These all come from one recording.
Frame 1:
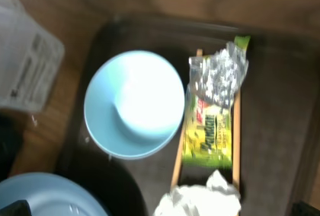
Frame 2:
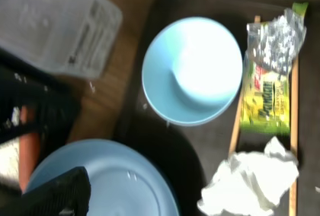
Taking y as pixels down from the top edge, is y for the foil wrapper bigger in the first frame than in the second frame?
yes

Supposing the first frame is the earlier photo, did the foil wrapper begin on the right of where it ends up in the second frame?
no

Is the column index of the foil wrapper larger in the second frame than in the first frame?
yes

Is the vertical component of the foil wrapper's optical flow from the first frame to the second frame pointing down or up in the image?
up

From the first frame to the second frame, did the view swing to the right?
no

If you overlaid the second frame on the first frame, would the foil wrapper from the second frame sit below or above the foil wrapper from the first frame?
above

